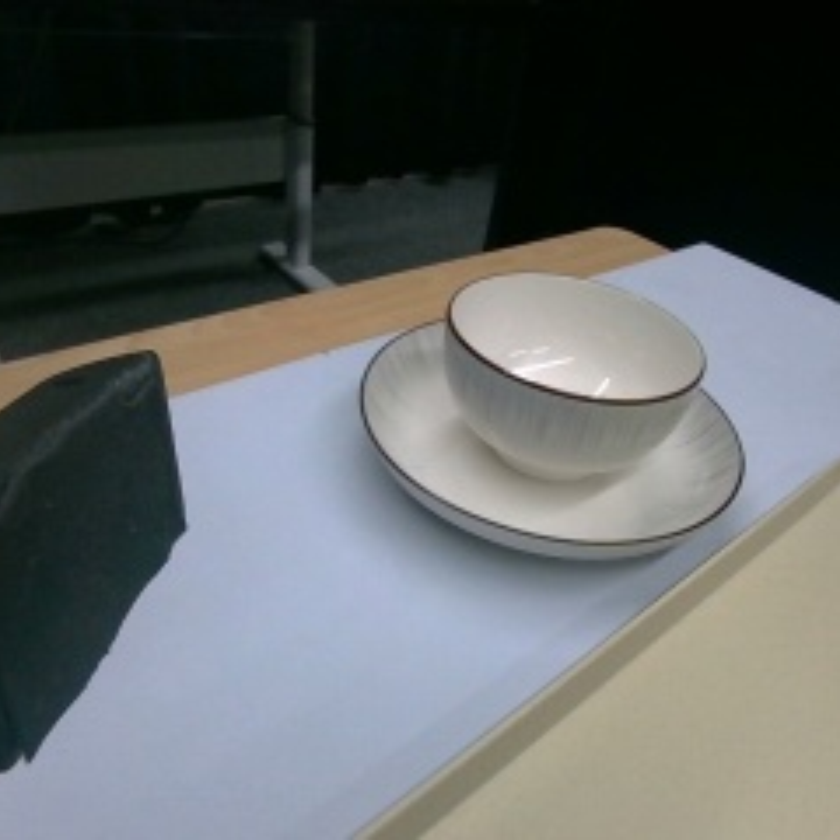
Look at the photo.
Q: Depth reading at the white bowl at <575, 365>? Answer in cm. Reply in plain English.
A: The white bowl at <575, 365> is at a depth of 38.9 cm.
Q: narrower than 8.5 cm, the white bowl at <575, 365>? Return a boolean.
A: false
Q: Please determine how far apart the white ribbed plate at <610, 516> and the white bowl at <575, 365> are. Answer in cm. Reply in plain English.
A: Going straight from the white ribbed plate at <610, 516> to the white bowl at <575, 365> covers 8.6 cm.
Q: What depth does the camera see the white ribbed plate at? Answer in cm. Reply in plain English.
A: The z-distance from the camera to the white ribbed plate is 34.3 cm.
